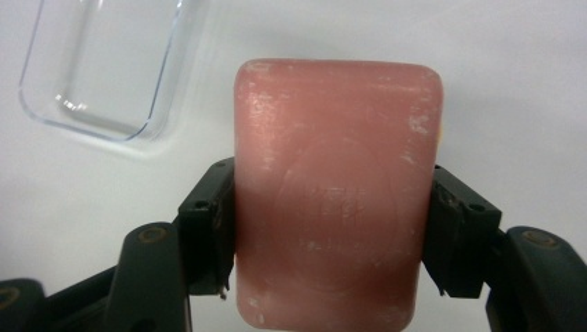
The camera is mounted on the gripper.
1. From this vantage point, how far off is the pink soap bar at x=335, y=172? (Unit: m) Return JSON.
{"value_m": 0.066}
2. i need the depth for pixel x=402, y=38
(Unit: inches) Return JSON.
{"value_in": 7.9}
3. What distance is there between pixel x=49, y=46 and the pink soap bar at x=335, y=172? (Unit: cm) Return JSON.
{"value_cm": 26.9}
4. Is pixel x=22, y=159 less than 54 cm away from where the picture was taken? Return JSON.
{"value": true}
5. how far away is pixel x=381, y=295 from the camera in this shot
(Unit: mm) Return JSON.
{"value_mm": 72}
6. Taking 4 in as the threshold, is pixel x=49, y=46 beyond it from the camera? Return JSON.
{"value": true}
